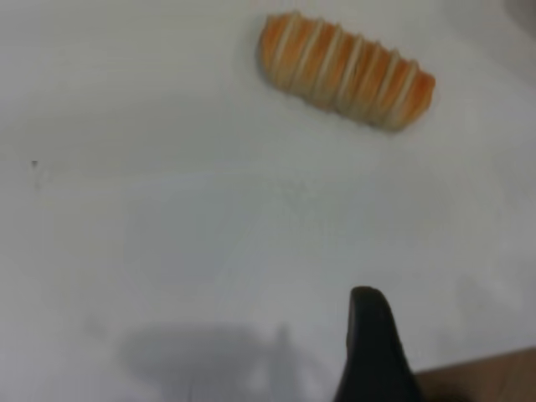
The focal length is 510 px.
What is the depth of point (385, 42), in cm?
42.6
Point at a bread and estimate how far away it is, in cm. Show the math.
Location: (341, 71)
Endpoints: (260, 36), (426, 108)
Apparent size = sqrt((426 - 260)^2 + (108 - 36)^2) = 181 px
Actual size ≈ 13.3 cm
Distance = focal length * actual size / apparent size = 510 * 13.3 / 181 = 37.5 cm
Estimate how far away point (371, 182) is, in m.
0.39
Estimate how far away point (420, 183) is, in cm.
39.3
